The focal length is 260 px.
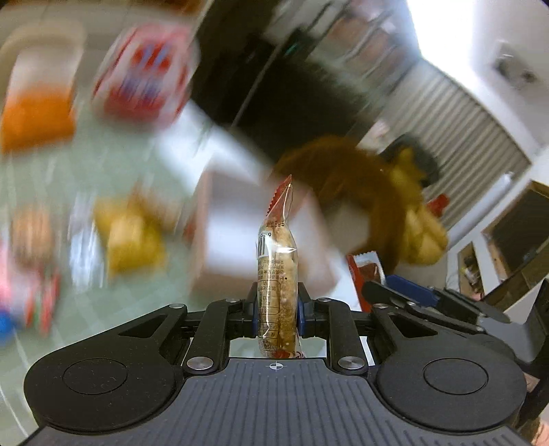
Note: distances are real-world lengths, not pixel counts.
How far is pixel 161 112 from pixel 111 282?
377 millimetres

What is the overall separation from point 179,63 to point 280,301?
0.508 metres

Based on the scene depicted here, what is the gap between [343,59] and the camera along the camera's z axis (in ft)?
6.713

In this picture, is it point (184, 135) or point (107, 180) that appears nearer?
point (107, 180)

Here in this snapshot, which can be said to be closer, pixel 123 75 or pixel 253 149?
pixel 123 75

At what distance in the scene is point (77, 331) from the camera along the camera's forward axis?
19.3 cm

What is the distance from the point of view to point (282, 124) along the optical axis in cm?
218.3

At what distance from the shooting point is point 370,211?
28.49 inches

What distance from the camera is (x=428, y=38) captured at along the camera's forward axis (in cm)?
264.8

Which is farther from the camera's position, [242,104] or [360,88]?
[242,104]

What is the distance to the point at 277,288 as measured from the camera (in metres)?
0.119

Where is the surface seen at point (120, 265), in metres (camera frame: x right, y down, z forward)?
(-0.183, 0.046, 0.264)

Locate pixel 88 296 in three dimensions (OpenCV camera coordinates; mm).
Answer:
(-209, 79, 225)

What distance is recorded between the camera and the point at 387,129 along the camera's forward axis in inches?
163.13

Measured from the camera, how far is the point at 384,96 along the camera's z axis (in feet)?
6.359

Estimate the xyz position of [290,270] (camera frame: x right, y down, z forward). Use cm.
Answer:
(0.8, 2.2, 12.4)

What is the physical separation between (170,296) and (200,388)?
0.870 ft

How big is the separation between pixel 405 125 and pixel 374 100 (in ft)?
8.764

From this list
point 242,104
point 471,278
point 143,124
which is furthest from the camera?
point 471,278

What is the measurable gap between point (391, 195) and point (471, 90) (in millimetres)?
4254

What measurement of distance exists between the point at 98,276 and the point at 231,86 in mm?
2314

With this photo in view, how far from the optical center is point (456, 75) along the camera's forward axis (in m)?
2.953

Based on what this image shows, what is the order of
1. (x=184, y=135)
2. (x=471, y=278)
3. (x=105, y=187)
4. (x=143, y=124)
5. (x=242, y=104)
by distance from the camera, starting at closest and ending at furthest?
(x=105, y=187) < (x=143, y=124) < (x=184, y=135) < (x=242, y=104) < (x=471, y=278)
